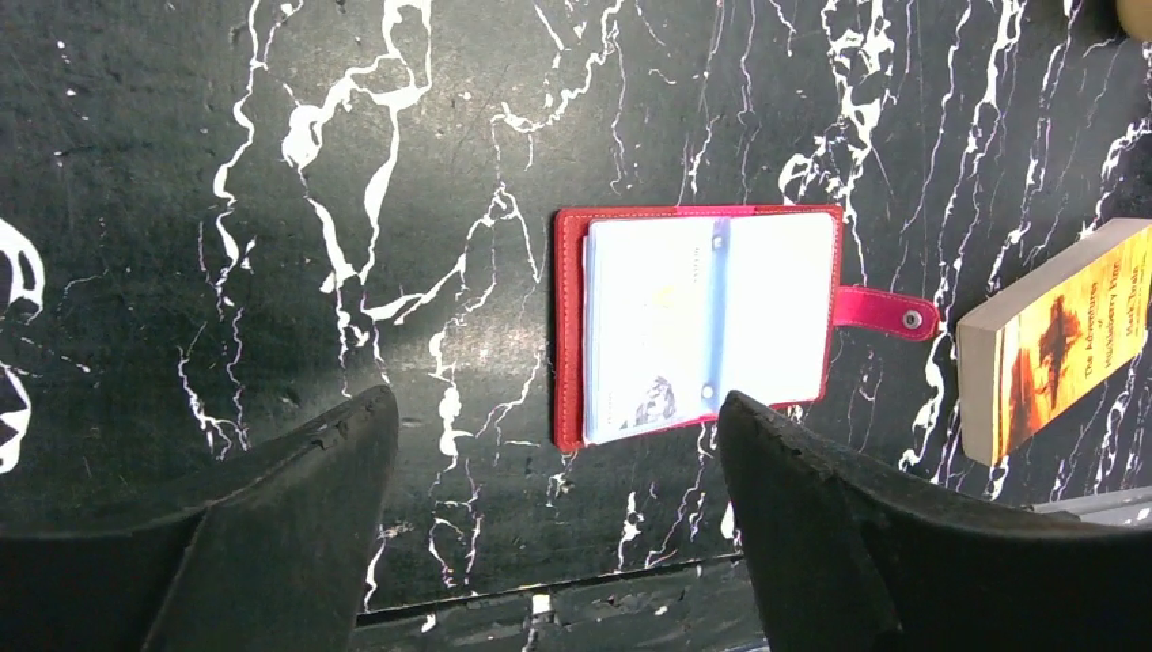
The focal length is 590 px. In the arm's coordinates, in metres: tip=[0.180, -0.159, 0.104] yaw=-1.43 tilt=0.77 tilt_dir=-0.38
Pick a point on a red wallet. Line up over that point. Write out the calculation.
Red wallet: pixel (674, 275)
Where the gripper would land: (457, 329)
Gap right in the image ≈ 0.092 m
Gap up in the image ≈ 0.017 m
Image right, in the arm's axes = (cos(yaw), sin(yaw)) = (cos(-1.43), sin(-1.43)) = (0.140, -0.990)
Image up, in the arm's axes = (-sin(yaw), cos(yaw)) = (0.990, 0.140)
Move = gap right * image right + gap up * image up = 0.092 * (0.140, -0.990) + 0.017 * (0.990, 0.140) = (0.030, -0.089) m
Goal = tip + move = (0.180, -0.159) + (0.030, -0.089) = (0.210, -0.248) m
Distance to move = sqrt(0.030^2 + (-0.089)^2) = 0.094 m
Already lined up (within 0.02 m)? 0.094 >= 0.02, so no
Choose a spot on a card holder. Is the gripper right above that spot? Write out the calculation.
Card holder: pixel (890, 313)
Where the gripper would land: (457, 329)
Gap right in the image ≈ 0.218 m
Gap up in the image ≈ -0.008 m (measured in the arm's xy plane; from this camera angle, the point appears above the landing spot)
Image right, in the arm's axes = (cos(yaw), sin(yaw)) = (cos(-1.43), sin(-1.43)) = (0.140, -0.990)
Image up, in the arm's axes = (-sin(yaw), cos(yaw)) = (0.990, 0.140)
Move = gap right * image right + gap up * image up = 0.218 * (0.140, -0.990) + (-0.008) * (0.990, 0.140) = (0.023, -0.217) m
Goal = tip + move = (0.180, -0.159) + (0.023, -0.217) = (0.203, -0.376) m
Distance to move = sqrt(0.023^2 + (-0.217)^2) = 0.218 m
Lined up (within 0.02 m)? 0.218 >= 0.02, so no
